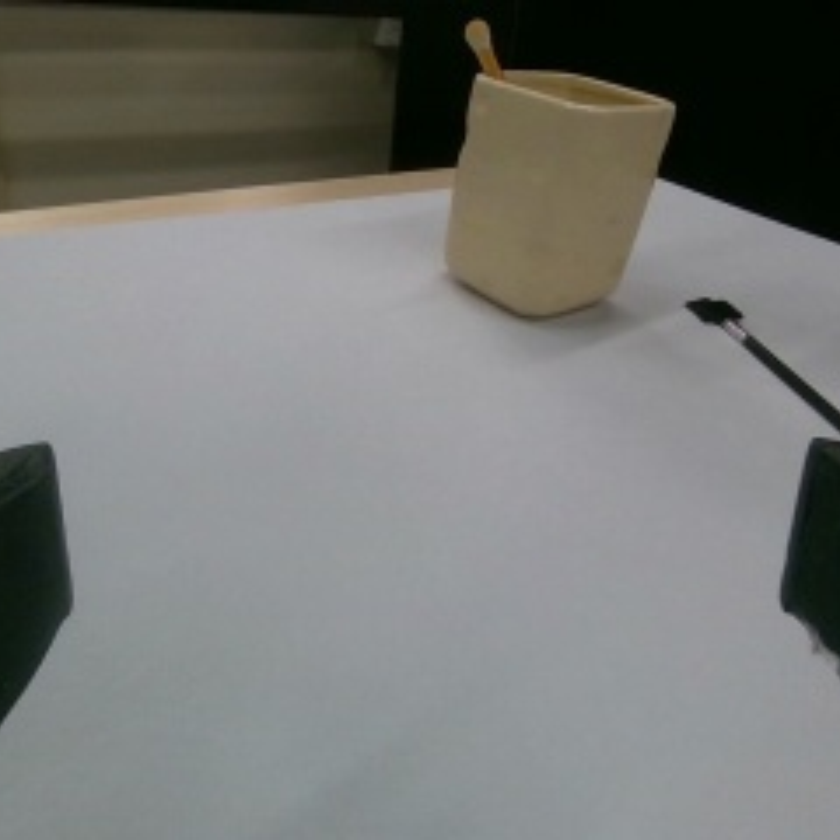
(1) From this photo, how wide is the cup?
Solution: 0.098 metres
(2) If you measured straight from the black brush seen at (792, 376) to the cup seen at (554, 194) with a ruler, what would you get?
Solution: 0.155 metres
